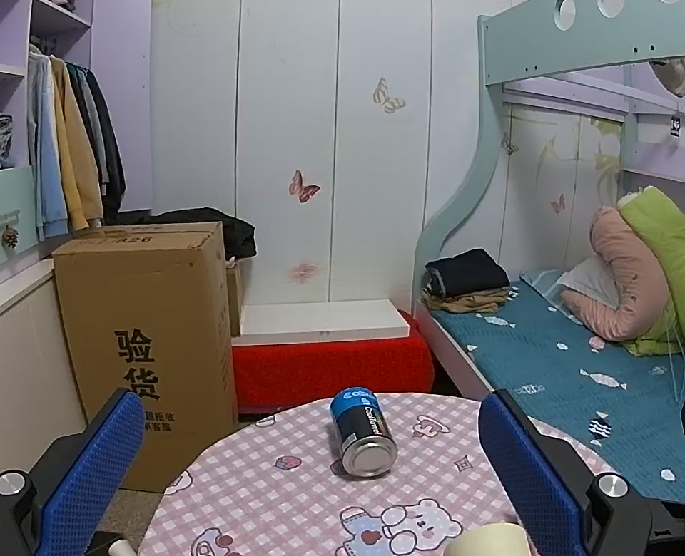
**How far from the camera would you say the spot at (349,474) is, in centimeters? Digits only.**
49

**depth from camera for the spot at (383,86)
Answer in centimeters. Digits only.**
166

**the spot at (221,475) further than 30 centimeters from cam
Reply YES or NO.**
YES.

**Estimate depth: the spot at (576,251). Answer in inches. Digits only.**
79

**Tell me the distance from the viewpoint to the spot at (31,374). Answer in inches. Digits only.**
34

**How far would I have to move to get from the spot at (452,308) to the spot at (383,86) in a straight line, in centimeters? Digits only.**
93

